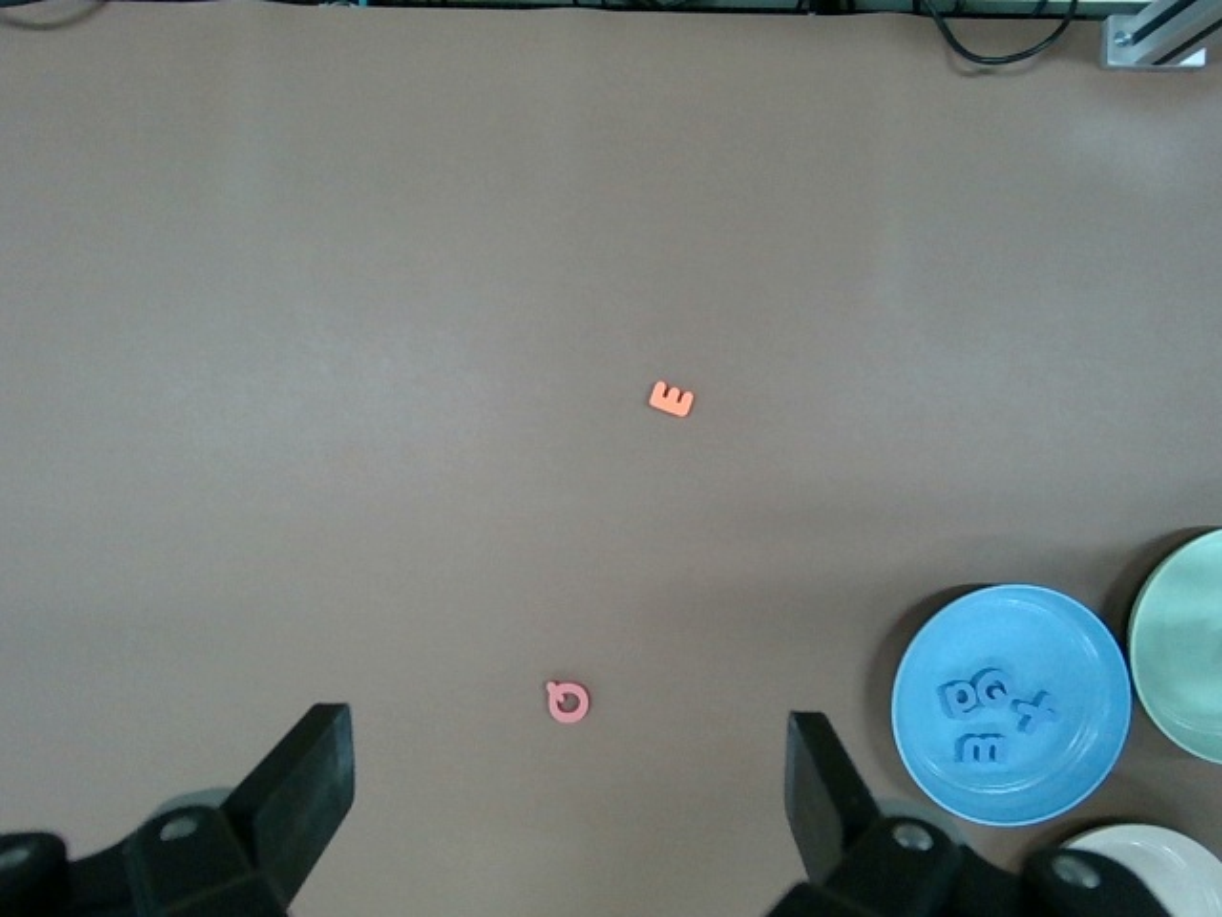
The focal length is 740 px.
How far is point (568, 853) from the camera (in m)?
0.611
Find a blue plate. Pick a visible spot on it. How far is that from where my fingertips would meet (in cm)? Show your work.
Where the fingertips would meet: pixel (570, 746), depth ≈ 16.4 cm
Blue plate: pixel (1012, 702), depth ≈ 61.0 cm
Ahead = object depth − fingertip depth = 61.0 − 16.4 = 44.6 cm
Right of the fingertips ≈ 34.0 cm
Down from the fingertips ≈ 13.3 cm
Straight-line distance = √(ahead² + right² + down²) = √(44.6² + 34.0² + 13.3²) = 57.6 cm
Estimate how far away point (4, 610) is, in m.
0.587
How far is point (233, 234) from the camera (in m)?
0.584
